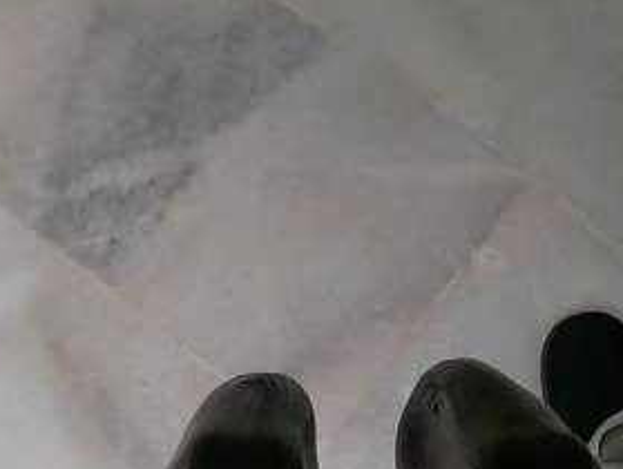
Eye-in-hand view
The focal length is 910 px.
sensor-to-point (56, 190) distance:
72.8 centimetres
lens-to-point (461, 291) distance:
65.7 centimetres
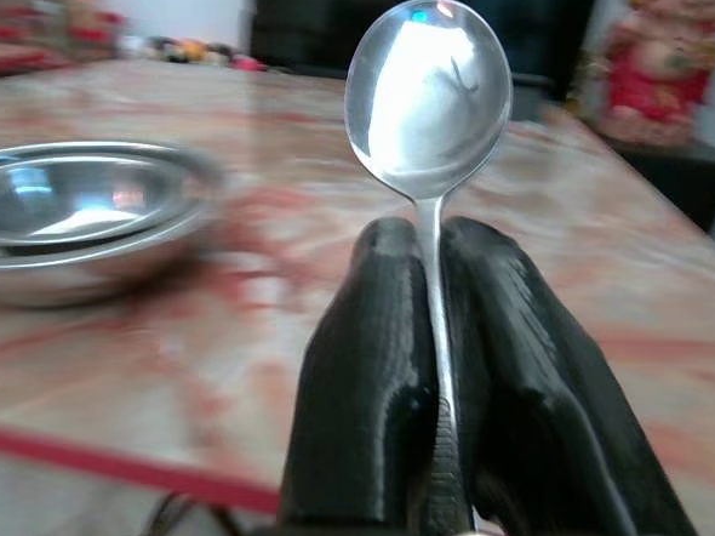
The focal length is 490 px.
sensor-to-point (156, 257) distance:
23.1 centimetres
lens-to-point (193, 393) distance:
19.9 centimetres
